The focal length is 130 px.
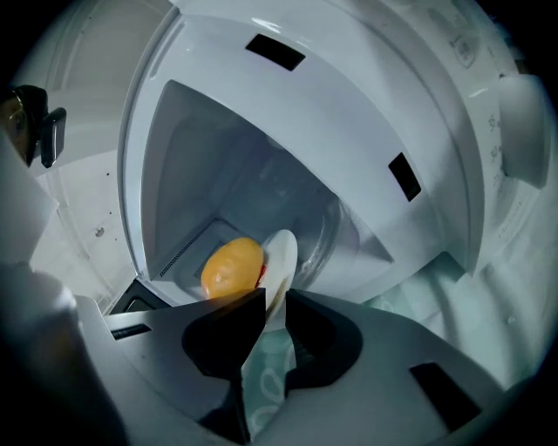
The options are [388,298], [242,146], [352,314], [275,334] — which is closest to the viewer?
[352,314]

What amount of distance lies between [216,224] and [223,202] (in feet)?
0.225

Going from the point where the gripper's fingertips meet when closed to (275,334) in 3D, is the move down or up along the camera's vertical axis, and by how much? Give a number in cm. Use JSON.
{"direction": "down", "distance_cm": 11.4}

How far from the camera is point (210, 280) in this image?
129mm

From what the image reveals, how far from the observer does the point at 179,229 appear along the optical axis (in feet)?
0.716

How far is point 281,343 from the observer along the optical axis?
145 millimetres

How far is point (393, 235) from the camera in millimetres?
59

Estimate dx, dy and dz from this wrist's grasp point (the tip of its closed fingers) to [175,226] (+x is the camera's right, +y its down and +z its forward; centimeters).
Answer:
(-17.6, -5.1, 9.4)

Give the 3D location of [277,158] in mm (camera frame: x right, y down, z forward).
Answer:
(-1, -151, 278)

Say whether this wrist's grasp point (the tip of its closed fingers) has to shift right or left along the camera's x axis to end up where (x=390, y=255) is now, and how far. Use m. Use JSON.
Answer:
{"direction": "right", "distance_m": 0.078}

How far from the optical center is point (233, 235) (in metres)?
0.379

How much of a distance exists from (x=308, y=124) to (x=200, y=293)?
0.311m

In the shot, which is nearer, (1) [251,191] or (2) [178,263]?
(2) [178,263]

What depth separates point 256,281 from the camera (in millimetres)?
133

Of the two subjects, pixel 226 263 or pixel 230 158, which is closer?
pixel 226 263

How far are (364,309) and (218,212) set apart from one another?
385 millimetres

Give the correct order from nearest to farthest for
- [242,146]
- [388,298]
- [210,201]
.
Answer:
[388,298] < [242,146] < [210,201]

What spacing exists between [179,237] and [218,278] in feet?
0.567

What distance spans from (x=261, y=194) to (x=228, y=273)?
241 mm

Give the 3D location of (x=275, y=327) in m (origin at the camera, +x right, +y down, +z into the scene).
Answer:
(-0.003, 0.137, 0.150)

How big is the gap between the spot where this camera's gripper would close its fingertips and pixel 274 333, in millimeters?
131

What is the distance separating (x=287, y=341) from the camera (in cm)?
14.2

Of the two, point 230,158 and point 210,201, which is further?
point 210,201

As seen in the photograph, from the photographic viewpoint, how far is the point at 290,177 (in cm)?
29.9

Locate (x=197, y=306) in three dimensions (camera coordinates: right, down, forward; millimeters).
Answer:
(-46, 47, 62)

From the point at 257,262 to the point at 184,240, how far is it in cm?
22.0

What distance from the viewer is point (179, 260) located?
0.775 ft
